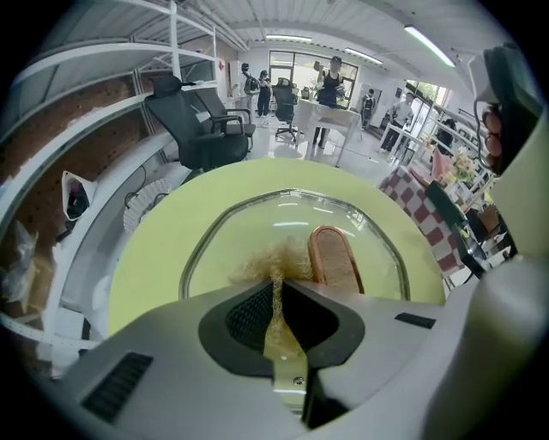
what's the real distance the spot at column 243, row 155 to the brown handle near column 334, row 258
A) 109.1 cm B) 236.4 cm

A) 109.1 cm

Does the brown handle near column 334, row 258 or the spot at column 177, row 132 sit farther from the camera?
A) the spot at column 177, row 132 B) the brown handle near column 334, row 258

A) the spot at column 177, row 132

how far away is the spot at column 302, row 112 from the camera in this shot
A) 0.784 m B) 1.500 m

B) 1.500 m

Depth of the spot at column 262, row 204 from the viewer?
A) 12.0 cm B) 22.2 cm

B) 22.2 cm

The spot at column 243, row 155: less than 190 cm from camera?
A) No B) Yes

B) Yes

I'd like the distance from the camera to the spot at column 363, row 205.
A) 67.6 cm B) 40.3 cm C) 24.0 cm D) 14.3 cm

C) 24.0 cm

